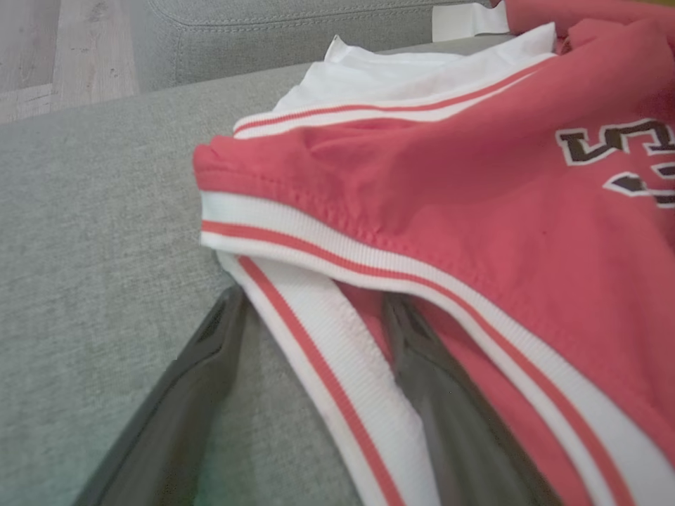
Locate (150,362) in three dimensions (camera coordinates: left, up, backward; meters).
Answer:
(0.048, -0.028, -0.084)

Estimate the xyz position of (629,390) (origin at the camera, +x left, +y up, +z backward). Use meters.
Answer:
(-0.075, -0.035, -0.089)

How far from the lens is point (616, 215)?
0.12 meters

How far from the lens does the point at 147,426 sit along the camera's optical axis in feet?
0.20

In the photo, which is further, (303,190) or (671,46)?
(671,46)

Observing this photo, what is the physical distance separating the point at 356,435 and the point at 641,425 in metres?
0.07

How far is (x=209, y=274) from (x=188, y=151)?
64mm

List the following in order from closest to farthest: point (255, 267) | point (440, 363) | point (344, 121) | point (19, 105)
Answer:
point (440, 363) → point (255, 267) → point (344, 121) → point (19, 105)

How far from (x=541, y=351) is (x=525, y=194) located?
60mm

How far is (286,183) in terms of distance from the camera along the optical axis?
0.331ft

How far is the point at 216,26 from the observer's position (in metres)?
0.30

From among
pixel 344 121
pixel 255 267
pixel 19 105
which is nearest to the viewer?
pixel 255 267

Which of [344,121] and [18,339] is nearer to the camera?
[18,339]

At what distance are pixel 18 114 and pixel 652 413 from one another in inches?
41.29

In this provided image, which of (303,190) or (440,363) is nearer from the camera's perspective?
(440,363)

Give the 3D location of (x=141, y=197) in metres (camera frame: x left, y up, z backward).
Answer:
(0.071, 0.020, -0.120)

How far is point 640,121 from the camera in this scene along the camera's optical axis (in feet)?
0.50

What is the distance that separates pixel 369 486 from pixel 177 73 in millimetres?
362

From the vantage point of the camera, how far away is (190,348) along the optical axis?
0.08 meters

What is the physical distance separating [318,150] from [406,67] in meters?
0.11

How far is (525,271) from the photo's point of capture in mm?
108

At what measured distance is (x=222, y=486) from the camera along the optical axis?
0.07 m

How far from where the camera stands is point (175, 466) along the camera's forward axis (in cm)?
5.9
